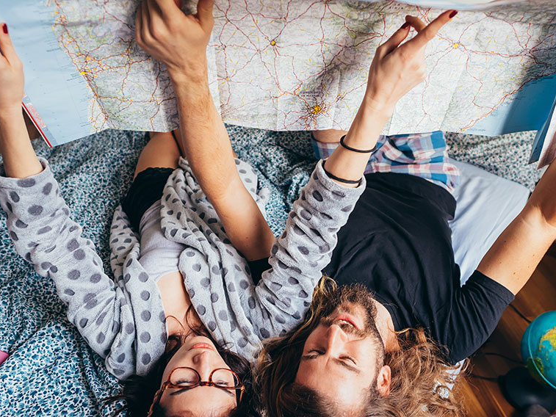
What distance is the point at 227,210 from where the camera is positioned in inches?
44.3

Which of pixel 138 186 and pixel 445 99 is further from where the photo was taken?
pixel 138 186

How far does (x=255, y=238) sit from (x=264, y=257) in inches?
2.8

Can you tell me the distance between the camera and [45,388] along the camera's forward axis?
3.50 ft

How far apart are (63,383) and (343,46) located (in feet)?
3.44

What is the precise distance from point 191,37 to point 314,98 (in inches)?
15.3

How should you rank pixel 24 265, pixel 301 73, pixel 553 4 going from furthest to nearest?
pixel 24 265
pixel 301 73
pixel 553 4

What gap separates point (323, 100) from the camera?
1186 mm

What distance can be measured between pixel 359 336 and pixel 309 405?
0.20 metres

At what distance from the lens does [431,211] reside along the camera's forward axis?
1426 millimetres

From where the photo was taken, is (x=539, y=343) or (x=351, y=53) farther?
(x=539, y=343)

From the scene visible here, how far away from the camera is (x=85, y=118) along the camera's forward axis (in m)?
1.09

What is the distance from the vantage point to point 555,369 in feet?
4.62

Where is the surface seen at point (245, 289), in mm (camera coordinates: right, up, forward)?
(-84, -213, 1185)

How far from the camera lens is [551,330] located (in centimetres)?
143

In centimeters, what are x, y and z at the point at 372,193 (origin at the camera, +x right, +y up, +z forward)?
(31, 5, 148)

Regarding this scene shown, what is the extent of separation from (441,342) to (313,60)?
81 centimetres

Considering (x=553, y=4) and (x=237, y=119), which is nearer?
(x=553, y=4)

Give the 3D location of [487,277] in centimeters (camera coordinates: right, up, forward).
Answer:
(55, -18, 117)

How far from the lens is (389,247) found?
132 centimetres

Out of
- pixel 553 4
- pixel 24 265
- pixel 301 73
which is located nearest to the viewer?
pixel 553 4

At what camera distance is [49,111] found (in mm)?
1032

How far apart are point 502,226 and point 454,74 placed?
662mm
